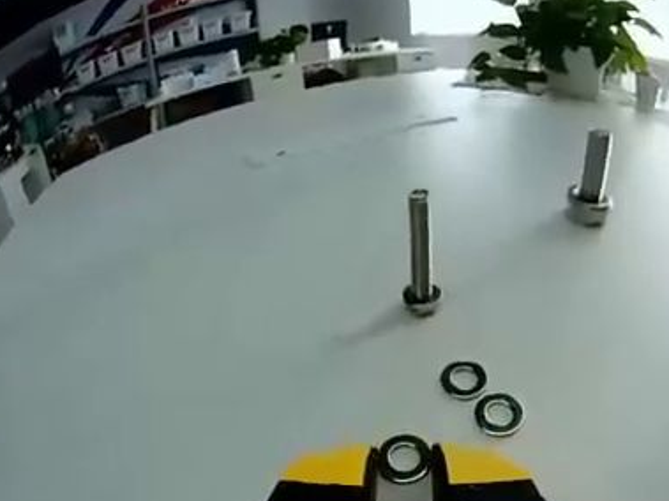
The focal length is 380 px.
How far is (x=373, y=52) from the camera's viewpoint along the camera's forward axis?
3119mm

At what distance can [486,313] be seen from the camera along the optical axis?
0.164 metres

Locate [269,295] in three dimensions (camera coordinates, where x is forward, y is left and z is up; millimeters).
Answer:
(203, 36, -24)

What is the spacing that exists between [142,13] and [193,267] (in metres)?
5.289

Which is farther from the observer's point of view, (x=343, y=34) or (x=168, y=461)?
(x=343, y=34)

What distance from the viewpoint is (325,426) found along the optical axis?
5.06 inches

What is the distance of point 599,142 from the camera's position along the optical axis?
0.193m

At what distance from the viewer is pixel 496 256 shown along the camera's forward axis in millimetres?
202

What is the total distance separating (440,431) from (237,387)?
87mm

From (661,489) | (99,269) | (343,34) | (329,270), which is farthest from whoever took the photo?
(343,34)

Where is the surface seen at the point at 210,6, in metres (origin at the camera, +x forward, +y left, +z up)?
(4.025, 1.800, 3.259)

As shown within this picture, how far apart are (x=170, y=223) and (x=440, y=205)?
0.234 m

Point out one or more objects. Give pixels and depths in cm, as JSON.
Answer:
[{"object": "tall stud", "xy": [420, 249], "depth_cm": 16.0}, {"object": "white table", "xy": [159, 360], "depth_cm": 17.1}, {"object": "plant", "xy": [569, 13], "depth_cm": 52.4}, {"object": "washer", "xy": [405, 461], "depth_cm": 11.0}]

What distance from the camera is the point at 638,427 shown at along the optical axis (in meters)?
0.094

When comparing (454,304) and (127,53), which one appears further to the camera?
(127,53)

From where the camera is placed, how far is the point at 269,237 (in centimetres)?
26.1

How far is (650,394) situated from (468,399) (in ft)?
0.267

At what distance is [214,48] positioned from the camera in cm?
431.9
